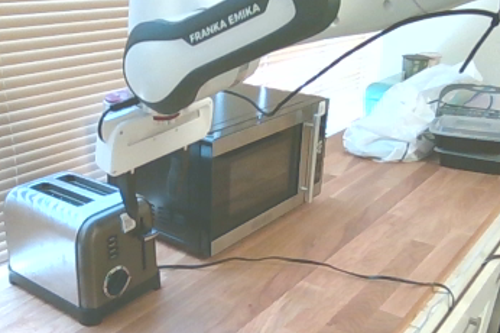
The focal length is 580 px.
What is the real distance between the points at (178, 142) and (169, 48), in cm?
26.0
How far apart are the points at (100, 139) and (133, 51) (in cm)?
17.3
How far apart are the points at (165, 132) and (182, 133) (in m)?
0.038
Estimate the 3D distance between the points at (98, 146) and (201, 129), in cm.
17.6
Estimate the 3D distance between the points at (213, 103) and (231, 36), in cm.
29.9
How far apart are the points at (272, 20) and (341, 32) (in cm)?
6.5
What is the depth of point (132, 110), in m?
0.768
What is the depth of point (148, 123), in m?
0.782
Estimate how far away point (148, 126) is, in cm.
78.5
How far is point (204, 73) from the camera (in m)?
0.587
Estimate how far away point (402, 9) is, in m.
0.506
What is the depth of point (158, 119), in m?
0.784
